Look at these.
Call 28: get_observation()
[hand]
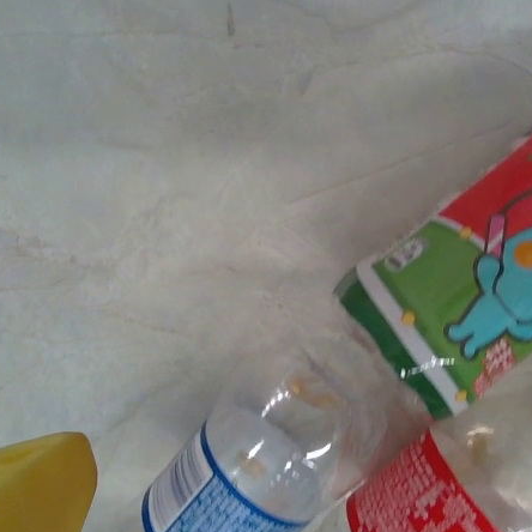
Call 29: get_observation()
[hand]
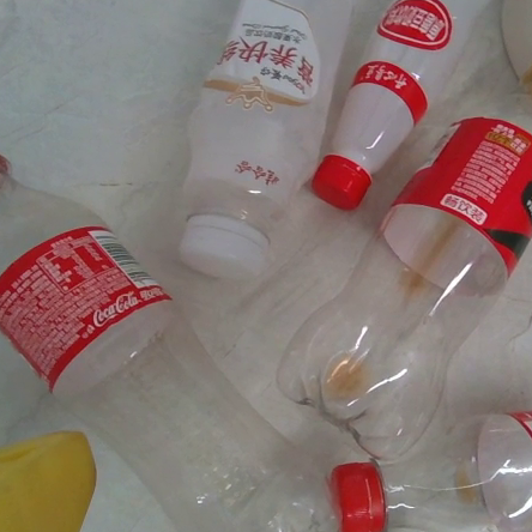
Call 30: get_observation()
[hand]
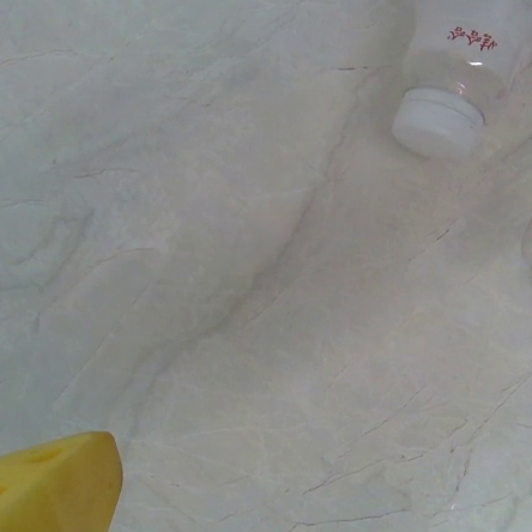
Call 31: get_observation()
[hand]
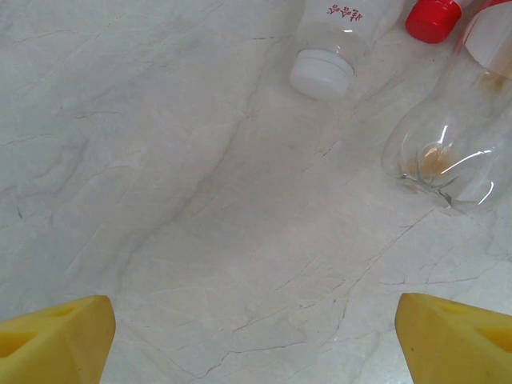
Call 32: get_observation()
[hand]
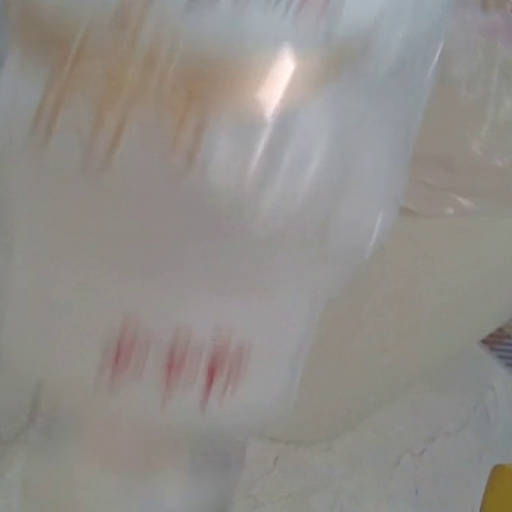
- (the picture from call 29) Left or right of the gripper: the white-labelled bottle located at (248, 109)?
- Left
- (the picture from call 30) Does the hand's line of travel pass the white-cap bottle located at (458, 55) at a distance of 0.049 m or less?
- Nope
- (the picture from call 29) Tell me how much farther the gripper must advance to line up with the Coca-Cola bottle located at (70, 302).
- About 0.089 m
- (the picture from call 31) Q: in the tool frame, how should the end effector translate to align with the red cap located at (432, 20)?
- 0.118 m right, then 0.085 m up
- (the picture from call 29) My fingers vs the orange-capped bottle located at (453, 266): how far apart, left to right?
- 0.059 m right
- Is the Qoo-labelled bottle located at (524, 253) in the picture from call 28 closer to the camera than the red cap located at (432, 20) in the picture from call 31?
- Yep
